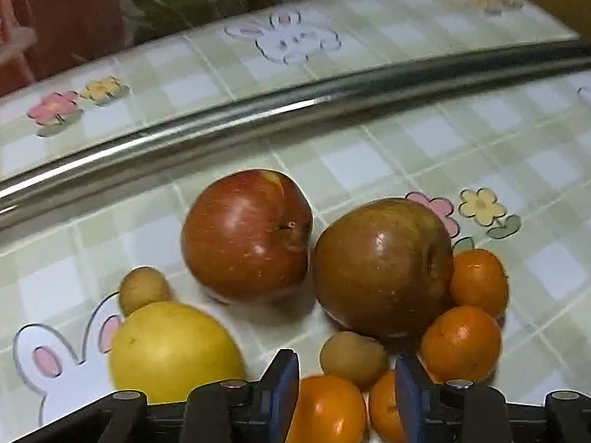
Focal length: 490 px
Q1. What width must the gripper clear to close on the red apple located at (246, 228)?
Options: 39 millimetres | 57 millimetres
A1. 57 millimetres

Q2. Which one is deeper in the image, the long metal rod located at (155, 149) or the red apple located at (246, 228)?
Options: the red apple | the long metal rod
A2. the long metal rod

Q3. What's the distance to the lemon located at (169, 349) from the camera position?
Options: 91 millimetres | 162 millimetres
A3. 162 millimetres

